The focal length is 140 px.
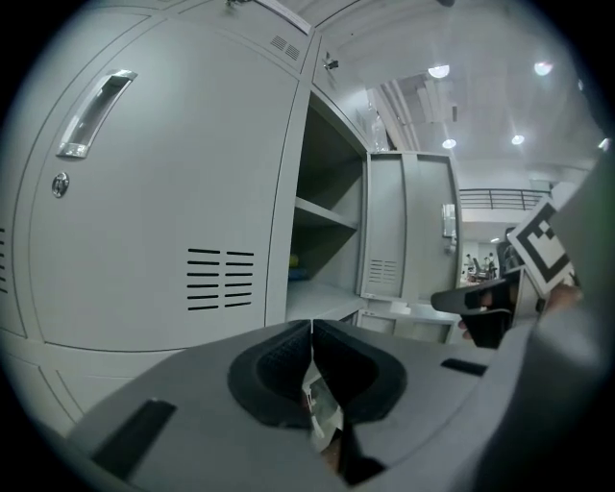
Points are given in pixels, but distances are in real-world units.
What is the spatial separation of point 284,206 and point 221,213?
0.257 ft

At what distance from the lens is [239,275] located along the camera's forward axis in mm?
142

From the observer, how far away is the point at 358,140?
33.2 cm

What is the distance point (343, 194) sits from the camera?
47.7cm

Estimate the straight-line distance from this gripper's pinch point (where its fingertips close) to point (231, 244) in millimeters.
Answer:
106

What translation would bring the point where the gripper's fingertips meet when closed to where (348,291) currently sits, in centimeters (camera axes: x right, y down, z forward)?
(10.6, 8.1, 30.7)

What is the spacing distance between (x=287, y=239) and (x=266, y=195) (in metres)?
0.06

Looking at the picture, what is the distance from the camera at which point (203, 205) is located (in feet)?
0.37

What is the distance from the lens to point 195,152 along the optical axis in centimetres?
10.0

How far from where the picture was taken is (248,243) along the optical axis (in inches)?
5.80

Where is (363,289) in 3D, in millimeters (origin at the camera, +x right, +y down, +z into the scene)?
(141, 112, 360)

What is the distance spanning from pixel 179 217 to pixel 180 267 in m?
0.04

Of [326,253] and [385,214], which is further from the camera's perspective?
[326,253]

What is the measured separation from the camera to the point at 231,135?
12.2 cm

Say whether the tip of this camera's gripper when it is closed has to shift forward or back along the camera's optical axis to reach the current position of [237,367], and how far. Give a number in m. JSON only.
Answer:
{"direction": "back", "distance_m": 0.063}

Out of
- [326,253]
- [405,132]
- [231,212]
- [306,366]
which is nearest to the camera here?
[306,366]

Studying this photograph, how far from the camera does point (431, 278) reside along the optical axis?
0.30 meters

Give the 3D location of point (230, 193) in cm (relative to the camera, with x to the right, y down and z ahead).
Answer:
(-8.1, -5.4, 13.0)

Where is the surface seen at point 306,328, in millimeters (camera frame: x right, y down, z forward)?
(-3, 58, 95)

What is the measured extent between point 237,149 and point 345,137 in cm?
31.3

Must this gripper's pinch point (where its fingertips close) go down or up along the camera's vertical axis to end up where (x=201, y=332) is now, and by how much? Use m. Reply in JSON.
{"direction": "down", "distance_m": 0.031}

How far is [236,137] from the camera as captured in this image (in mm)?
127

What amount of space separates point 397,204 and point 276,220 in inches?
13.22

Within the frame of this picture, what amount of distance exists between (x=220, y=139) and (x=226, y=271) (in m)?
0.14

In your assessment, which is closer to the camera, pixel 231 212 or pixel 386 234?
pixel 231 212

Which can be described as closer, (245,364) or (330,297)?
(245,364)

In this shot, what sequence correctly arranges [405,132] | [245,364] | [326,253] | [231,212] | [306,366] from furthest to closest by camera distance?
[405,132], [326,253], [231,212], [306,366], [245,364]
